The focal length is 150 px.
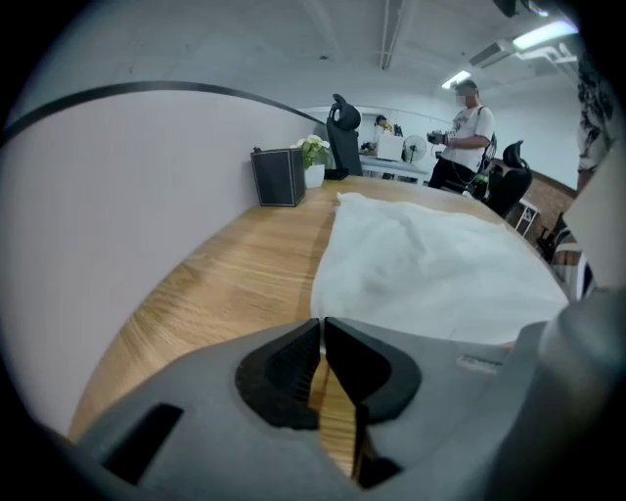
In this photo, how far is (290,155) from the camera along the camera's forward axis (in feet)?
0.822

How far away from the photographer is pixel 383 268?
0.497ft

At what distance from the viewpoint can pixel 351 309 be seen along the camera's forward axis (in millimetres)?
125

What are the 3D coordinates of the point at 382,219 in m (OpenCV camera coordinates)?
(0.104, -0.044, 0.225)

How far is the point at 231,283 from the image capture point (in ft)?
0.485

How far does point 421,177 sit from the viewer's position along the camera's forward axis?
42.72 inches

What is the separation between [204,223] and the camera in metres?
0.208

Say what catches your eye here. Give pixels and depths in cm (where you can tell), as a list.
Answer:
- black box (277,176): 27.9 cm
- small potted plant (313,156): 36.6 cm
- shirt (429,264): 15.7 cm
- person (468,137)

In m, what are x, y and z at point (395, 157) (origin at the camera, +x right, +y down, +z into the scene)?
(0.826, -0.964, 1.335)

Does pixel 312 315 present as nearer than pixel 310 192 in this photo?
Yes

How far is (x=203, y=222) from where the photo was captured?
8.12 inches

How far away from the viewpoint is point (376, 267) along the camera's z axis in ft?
0.499

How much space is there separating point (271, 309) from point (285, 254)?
78 mm

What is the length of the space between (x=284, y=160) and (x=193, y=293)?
26.3 centimetres

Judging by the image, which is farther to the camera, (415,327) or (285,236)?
(285,236)

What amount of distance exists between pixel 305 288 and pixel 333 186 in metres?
0.380

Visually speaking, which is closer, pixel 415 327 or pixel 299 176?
pixel 415 327

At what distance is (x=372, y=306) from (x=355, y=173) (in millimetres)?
881
